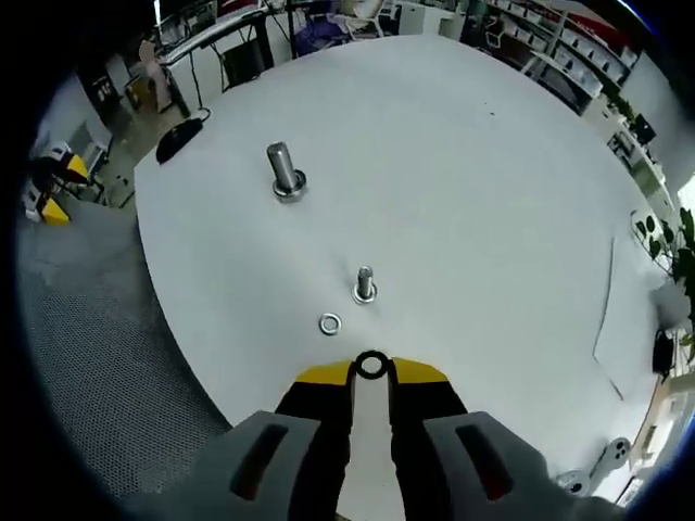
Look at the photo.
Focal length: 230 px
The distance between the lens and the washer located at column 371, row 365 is 0.174 m.
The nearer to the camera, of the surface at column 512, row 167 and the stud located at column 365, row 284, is the stud located at column 365, row 284.
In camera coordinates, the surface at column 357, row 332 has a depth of 0.186 m.
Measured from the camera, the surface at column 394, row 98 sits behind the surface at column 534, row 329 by 0.131 m.
